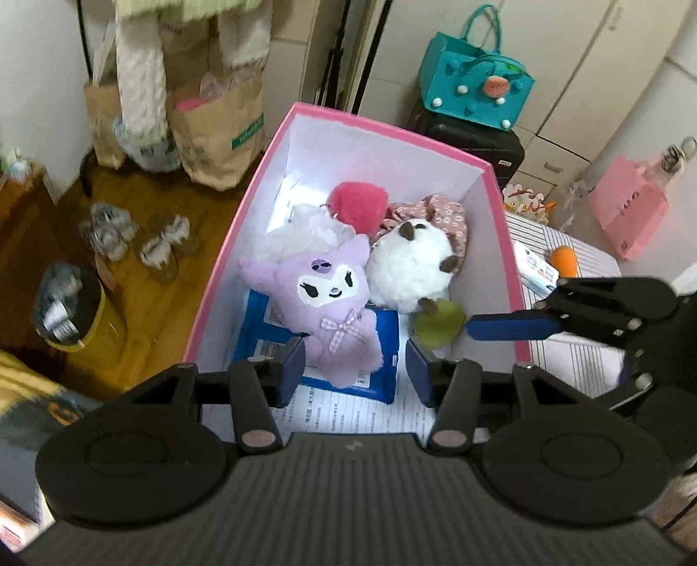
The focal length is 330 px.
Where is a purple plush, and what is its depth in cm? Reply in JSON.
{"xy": [320, 293], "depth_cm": 22.6}
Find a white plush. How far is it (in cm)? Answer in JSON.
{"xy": [403, 270], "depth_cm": 26.1}
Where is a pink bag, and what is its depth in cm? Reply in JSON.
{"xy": [627, 205], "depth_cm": 79.9}
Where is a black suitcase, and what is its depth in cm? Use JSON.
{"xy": [495, 146], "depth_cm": 84.0}
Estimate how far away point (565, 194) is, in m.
1.151
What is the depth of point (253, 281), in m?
0.222
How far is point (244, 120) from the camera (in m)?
0.888
